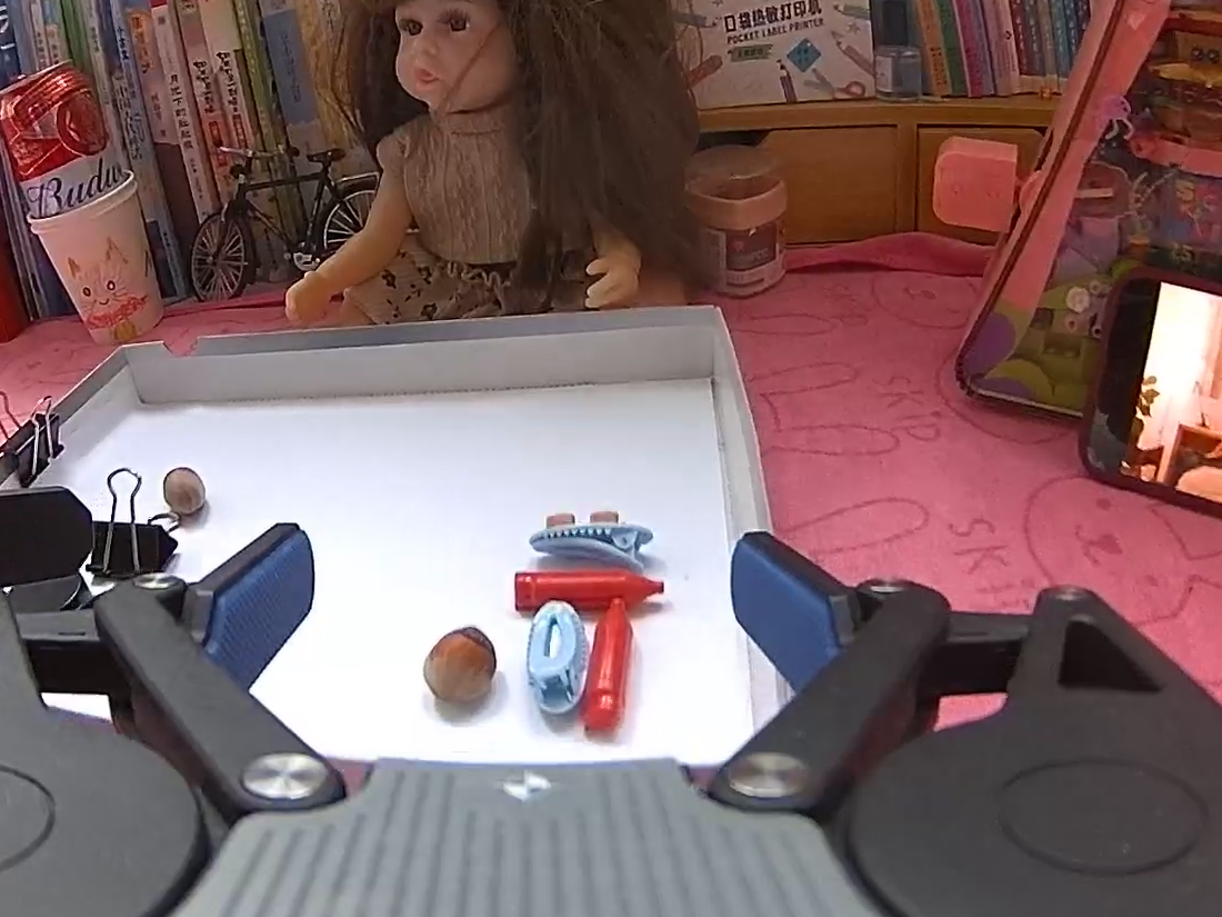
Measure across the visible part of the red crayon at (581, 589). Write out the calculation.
Real size ≈ 4.6 cm
Edges: (514, 592), (663, 587)
Apparent size = √((663 - 514)² + (592 - 587)²) = 149 px
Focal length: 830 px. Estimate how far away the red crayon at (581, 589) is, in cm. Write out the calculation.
Distance from the camera = focal length × real size / apparent size = 830 × 4.6 / 149 = 25.6 cm
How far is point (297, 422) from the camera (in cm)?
37.2
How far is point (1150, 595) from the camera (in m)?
0.201
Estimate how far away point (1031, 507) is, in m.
0.253
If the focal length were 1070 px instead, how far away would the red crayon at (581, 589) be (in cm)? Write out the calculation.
Distance from the camera = focal length × real size / apparent size = 1070 × 4.6 / 149 = 33.0 cm
